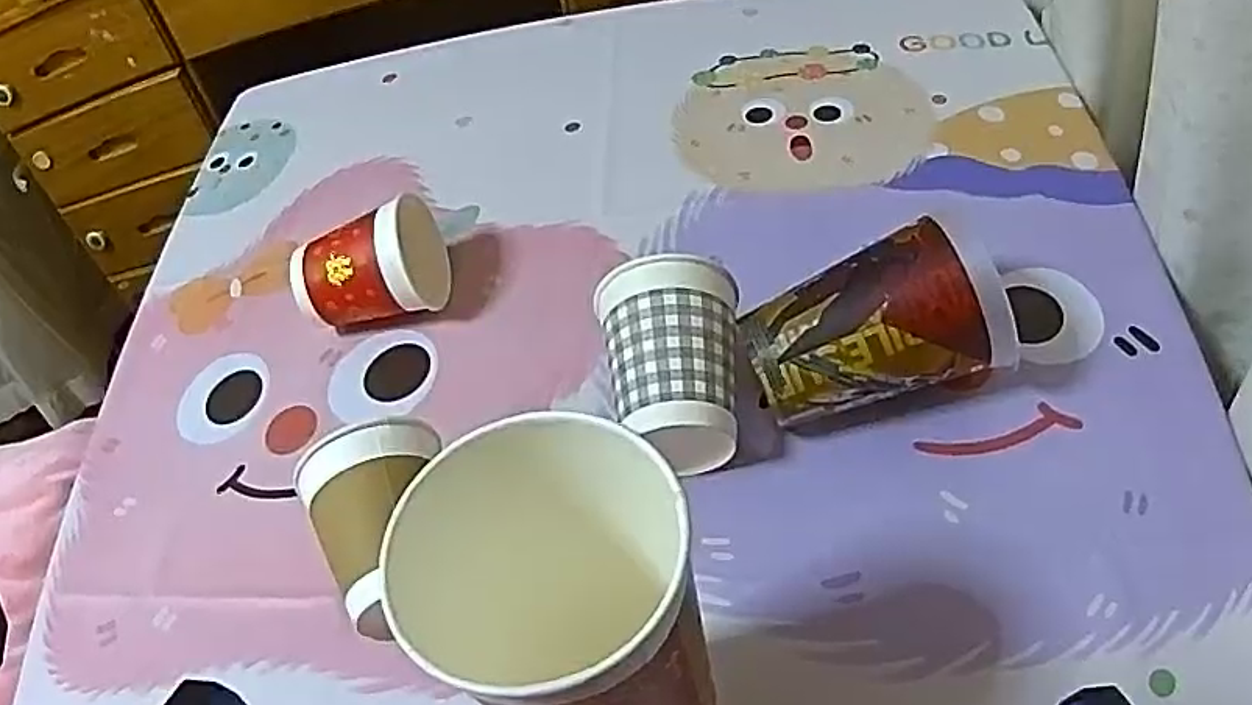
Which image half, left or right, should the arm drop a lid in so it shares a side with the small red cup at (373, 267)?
Left.
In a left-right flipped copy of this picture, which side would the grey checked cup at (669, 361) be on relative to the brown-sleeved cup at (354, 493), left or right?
Left.
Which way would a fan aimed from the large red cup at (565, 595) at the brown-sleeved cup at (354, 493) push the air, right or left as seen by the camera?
Left.
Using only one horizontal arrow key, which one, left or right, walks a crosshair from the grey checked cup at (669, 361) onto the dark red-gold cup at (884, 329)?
Right.
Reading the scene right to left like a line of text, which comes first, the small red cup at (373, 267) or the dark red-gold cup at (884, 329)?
The dark red-gold cup.
